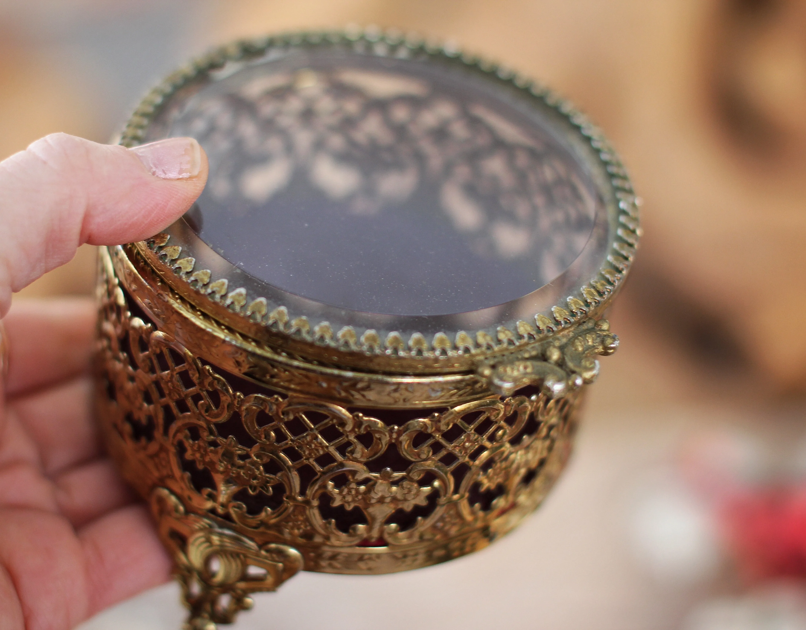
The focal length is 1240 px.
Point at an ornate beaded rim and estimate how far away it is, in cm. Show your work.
Location: (369, 337)
Edges: (119, 140), (635, 249)
Span in the image = sqrt((635 - 119)^2 + (249 - 140)^2) = 527 px
Physical span: about 9.0 cm
Distance from the camera = focal length * physical span / span in the image = 1240 * 9.0 / 527 = 21.2 cm
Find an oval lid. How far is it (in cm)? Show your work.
Location: (386, 203)
Edges: (120, 143), (636, 243)
Span in the image = sqrt((636 - 120)^2 + (243 - 143)^2) = 526 px
Physical span: about 10.1 cm
Distance from the camera = focal length * physical span / span in the image = 1240 * 10.1 / 526 = 23.8 cm
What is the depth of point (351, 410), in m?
0.206
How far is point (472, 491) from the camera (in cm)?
22.3
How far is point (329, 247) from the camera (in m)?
0.224
